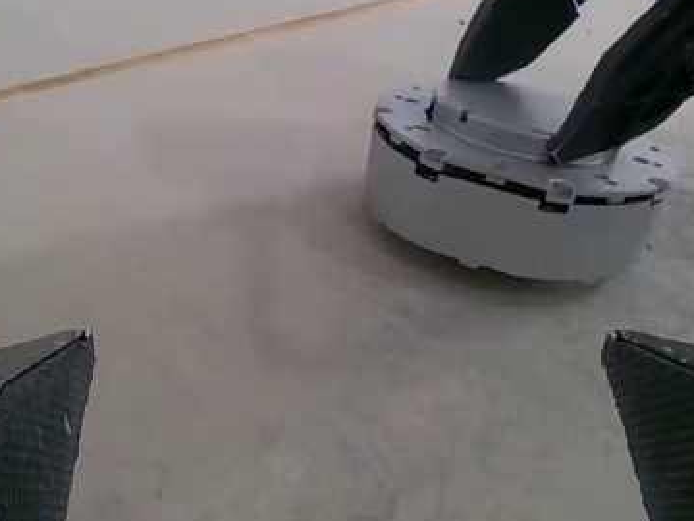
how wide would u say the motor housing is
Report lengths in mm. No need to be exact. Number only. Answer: 89
